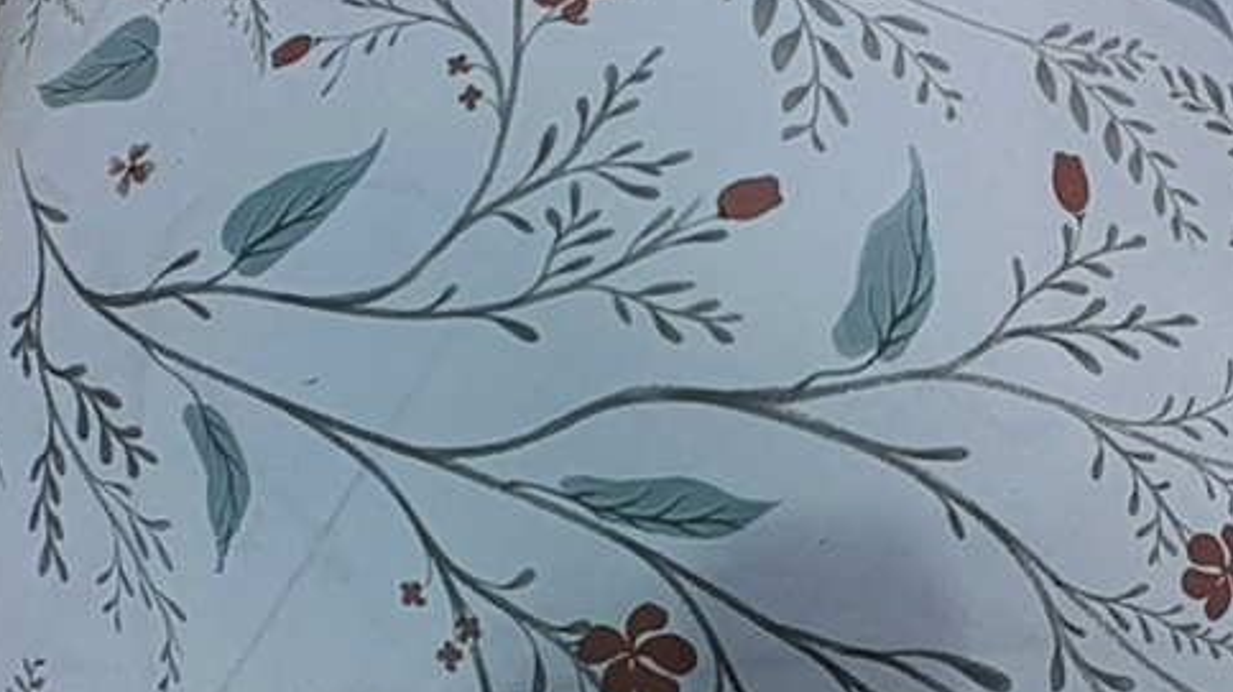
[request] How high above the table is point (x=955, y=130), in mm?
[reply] 0
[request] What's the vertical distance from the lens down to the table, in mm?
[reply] 123
